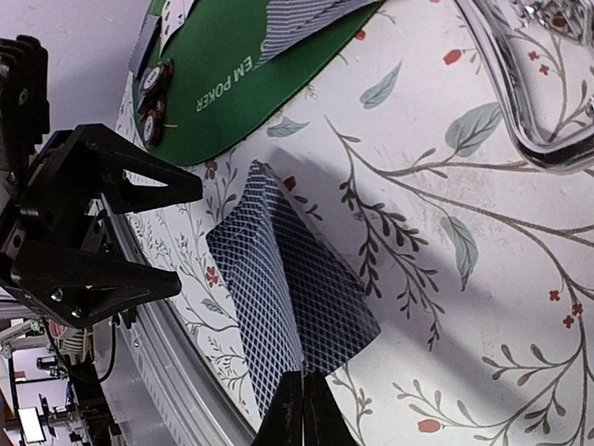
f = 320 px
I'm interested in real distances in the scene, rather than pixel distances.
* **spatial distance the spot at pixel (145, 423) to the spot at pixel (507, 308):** 49 cm
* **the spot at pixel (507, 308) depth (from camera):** 9 cm
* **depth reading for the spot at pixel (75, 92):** 42 cm
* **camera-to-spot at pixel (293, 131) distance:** 16 cm
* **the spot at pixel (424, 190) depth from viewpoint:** 11 cm
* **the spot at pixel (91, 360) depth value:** 69 cm
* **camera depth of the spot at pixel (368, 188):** 13 cm
